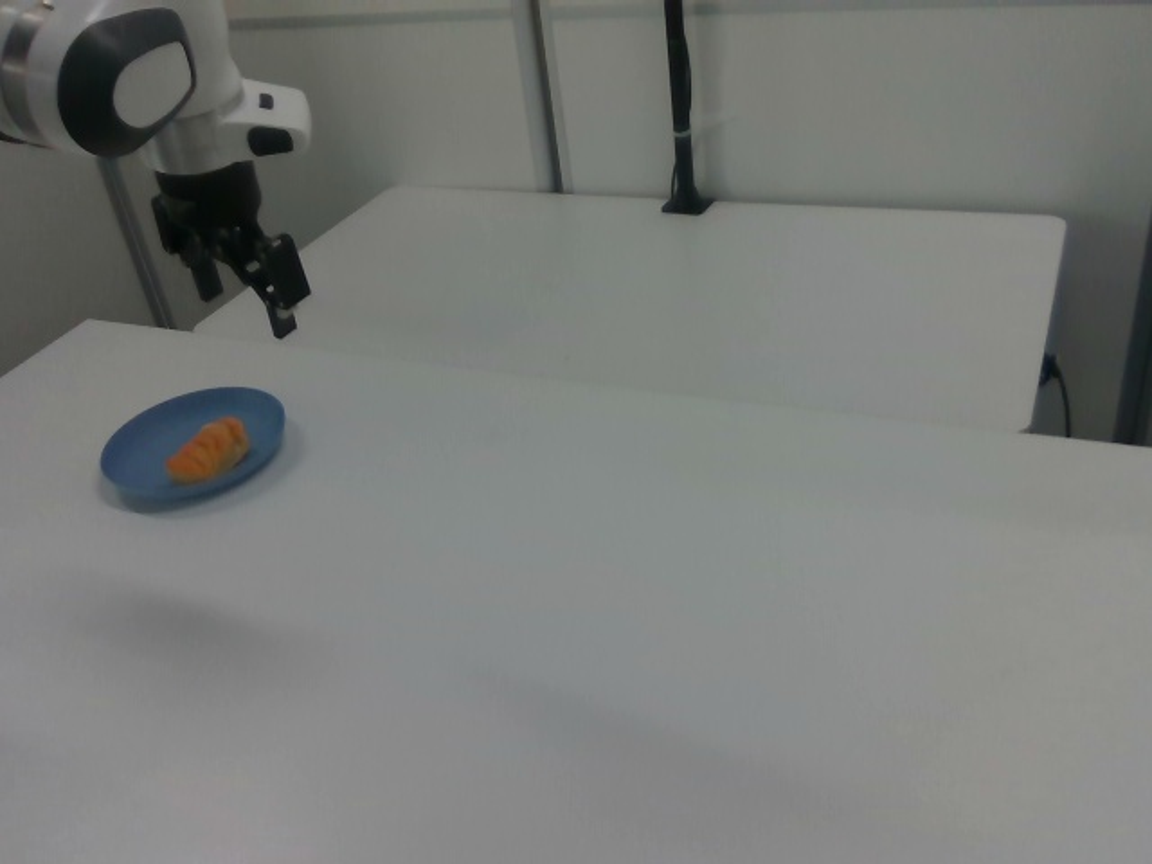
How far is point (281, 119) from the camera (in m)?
0.829
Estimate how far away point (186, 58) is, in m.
0.740
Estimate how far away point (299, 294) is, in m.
0.916
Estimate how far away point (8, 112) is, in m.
0.704
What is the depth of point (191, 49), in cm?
76.2
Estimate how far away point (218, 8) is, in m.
0.781
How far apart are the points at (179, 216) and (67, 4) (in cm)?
19.9
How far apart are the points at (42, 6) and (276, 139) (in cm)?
18.1
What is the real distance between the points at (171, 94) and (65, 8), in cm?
7.9
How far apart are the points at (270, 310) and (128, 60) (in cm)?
27.2
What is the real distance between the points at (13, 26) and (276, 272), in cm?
25.9
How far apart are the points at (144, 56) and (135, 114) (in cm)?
3.7
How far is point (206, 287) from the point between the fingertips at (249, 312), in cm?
4.6
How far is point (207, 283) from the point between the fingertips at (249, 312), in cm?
4.7
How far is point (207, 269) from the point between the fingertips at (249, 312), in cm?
5.3
